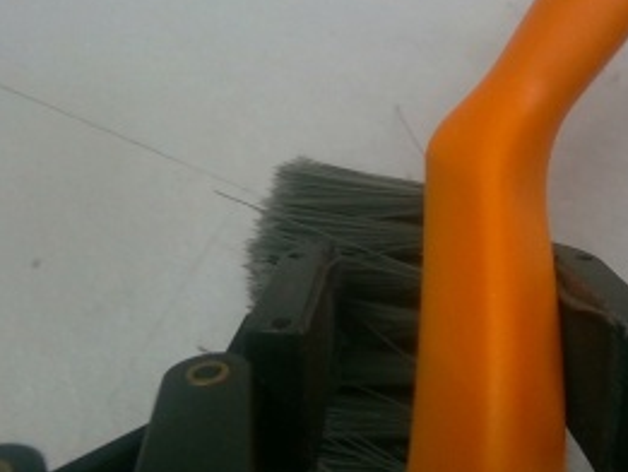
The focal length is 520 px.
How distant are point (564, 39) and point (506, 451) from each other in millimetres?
70

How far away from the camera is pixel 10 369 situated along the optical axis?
159mm

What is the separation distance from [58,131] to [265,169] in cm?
8.2

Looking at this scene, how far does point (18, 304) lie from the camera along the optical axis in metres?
0.168

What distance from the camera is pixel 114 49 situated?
8.06 inches

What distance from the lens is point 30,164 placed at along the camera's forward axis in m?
0.193

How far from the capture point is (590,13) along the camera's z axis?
0.087 meters

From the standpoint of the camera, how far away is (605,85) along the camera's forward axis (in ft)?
0.442

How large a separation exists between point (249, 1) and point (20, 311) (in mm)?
126

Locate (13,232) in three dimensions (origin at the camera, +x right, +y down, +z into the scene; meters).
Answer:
(-0.094, -0.001, 0.181)

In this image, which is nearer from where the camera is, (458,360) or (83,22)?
(458,360)

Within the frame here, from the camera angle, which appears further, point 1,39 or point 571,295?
point 1,39

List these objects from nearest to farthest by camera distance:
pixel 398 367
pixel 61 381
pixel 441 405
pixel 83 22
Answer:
pixel 441 405, pixel 398 367, pixel 61 381, pixel 83 22

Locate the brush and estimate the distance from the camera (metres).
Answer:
[494, 304], 0.077 metres

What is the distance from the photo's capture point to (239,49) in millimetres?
185

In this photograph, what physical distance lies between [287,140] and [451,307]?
96 millimetres

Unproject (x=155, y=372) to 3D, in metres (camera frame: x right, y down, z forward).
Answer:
(-0.041, 0.036, 0.144)

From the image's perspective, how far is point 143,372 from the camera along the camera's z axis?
0.145 metres
